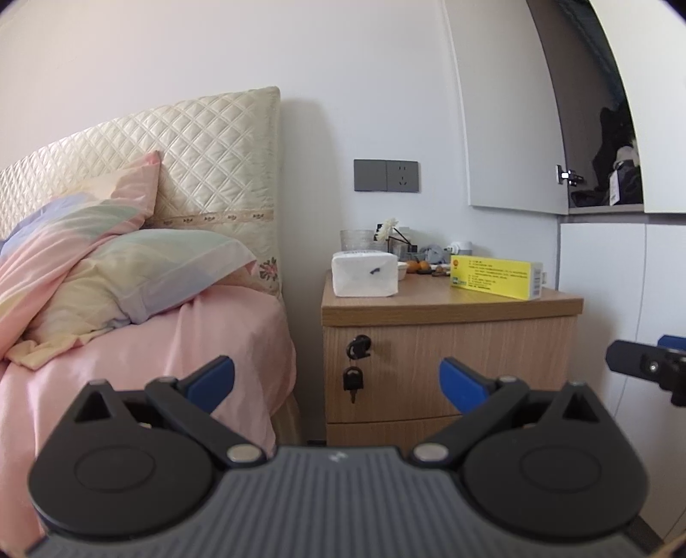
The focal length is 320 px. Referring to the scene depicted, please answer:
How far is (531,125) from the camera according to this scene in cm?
73.4

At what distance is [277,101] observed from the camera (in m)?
0.690

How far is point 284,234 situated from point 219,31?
71.0 centimetres

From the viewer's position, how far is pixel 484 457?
0.180ft

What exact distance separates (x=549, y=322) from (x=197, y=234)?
567 millimetres

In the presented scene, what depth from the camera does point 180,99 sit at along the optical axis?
0.735 m

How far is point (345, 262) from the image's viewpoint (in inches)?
16.49

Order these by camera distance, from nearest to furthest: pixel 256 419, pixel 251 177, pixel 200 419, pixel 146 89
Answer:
pixel 200 419
pixel 256 419
pixel 251 177
pixel 146 89

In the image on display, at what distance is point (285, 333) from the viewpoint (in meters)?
0.603

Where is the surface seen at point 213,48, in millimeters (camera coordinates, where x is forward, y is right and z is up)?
(710, -390, 725)

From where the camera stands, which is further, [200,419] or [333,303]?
[333,303]

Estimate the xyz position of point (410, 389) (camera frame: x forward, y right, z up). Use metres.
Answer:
(0.402, 0.093, -0.138)

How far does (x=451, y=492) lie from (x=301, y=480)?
2.8 centimetres

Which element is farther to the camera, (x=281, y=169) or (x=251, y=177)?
(x=281, y=169)

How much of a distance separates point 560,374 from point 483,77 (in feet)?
2.673

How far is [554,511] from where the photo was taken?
36 mm

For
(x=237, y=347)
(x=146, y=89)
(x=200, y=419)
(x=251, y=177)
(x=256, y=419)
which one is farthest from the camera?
(x=146, y=89)

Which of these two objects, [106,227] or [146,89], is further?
[146,89]

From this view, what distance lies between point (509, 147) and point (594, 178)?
0.354m

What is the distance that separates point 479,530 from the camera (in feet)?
0.121

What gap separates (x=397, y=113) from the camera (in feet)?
2.496

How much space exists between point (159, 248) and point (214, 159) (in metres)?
0.347

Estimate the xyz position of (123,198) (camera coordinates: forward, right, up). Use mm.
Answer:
(558, -478, 193)
